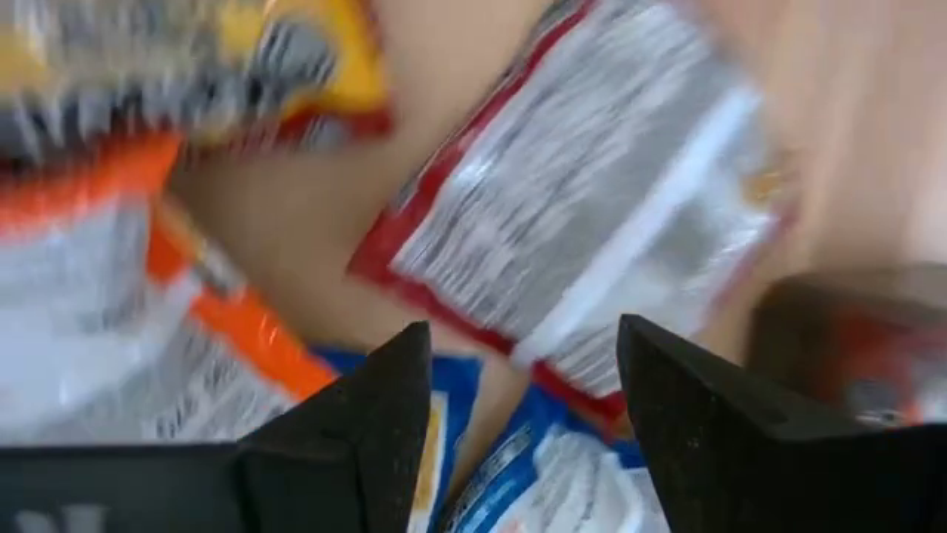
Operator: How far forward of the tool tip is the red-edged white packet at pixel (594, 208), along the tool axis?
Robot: 89 mm
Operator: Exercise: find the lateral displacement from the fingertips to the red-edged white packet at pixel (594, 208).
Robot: Right 38 mm
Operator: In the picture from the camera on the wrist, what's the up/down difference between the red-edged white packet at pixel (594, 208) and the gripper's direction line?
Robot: Up 11 mm
